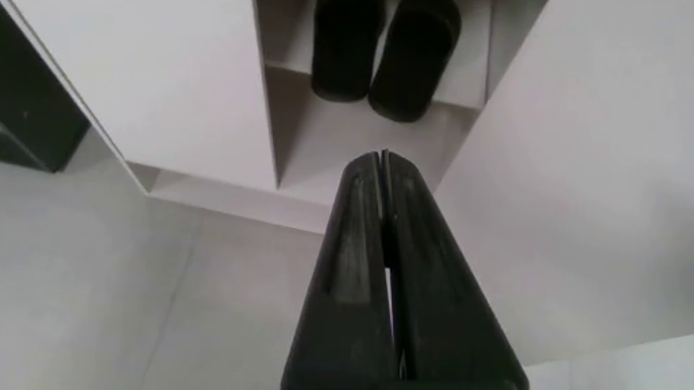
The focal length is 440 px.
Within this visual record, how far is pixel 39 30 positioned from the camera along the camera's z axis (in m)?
0.528

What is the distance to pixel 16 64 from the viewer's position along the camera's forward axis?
0.714m

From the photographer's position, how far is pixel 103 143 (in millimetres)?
899

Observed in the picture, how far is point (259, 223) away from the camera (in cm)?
83.8

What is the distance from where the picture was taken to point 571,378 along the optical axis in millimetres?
724

